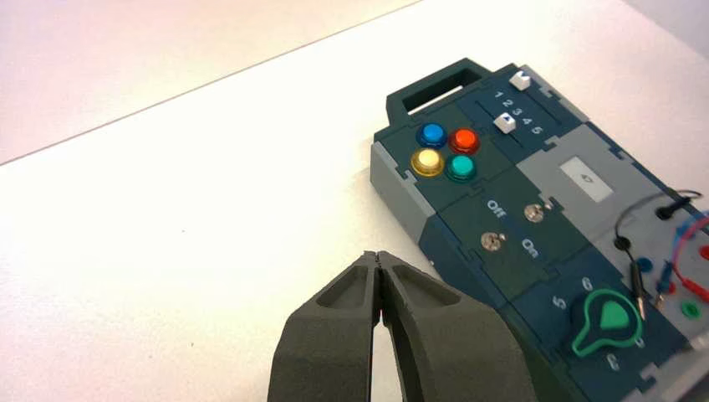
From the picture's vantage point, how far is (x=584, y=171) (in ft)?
1.182

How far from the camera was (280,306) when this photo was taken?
39.0cm

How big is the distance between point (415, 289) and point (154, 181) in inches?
17.95

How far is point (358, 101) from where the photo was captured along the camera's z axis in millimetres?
516

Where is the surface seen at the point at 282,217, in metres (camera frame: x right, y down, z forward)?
(-0.086, 0.018, 0.438)

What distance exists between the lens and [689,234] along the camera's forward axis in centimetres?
31.7

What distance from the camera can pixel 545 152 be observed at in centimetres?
37.1

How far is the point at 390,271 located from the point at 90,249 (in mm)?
445

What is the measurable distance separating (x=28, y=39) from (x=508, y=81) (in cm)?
52.6

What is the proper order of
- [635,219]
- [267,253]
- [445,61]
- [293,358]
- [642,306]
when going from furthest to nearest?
1. [445,61]
2. [267,253]
3. [635,219]
4. [642,306]
5. [293,358]

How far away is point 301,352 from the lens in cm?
7.1

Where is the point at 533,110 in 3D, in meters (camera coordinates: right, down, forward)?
(0.197, -0.102, 0.395)

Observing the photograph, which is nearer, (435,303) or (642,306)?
(435,303)

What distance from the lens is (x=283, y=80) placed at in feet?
1.762

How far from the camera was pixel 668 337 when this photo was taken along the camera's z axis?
0.287 m

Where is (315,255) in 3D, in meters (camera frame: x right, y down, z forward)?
(-0.043, 0.061, 0.415)

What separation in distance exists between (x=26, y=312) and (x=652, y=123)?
80.7 centimetres

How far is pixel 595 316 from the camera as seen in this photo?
10.88 inches

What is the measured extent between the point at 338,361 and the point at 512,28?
65.3 cm

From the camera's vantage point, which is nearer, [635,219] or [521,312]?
[521,312]

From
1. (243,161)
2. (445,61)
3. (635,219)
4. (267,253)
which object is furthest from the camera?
(445,61)

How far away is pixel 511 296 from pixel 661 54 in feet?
1.701

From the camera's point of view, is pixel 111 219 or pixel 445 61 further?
pixel 445 61
